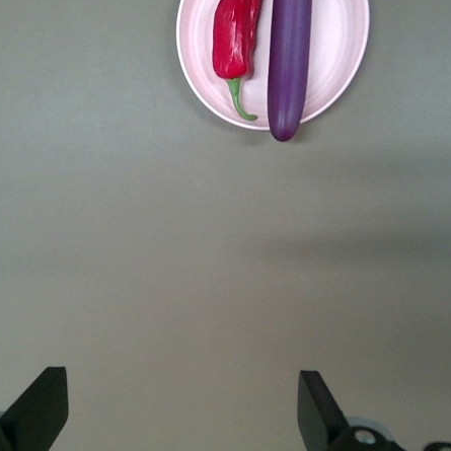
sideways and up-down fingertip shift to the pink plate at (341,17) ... right: 6 inches, up: 11 inches
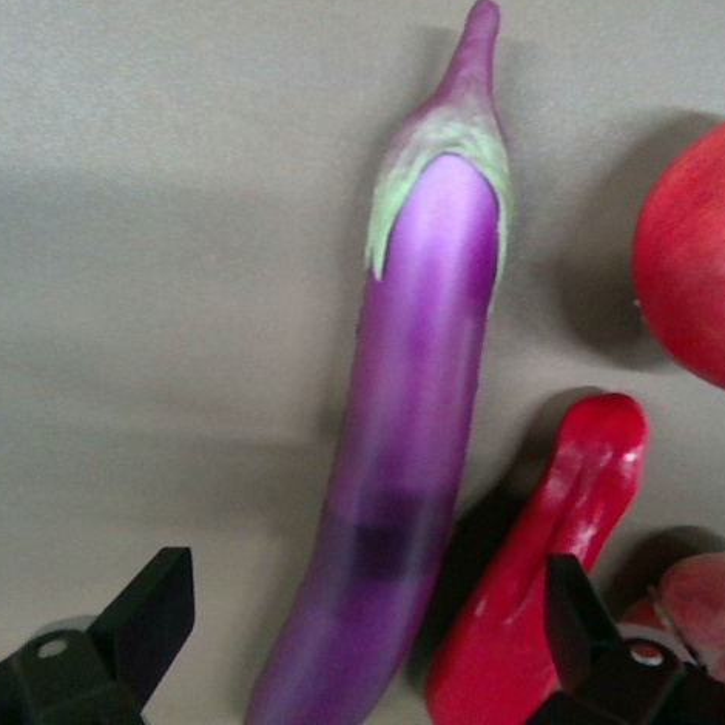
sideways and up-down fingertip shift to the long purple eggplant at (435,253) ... right: 1 inch, up: 4 inches
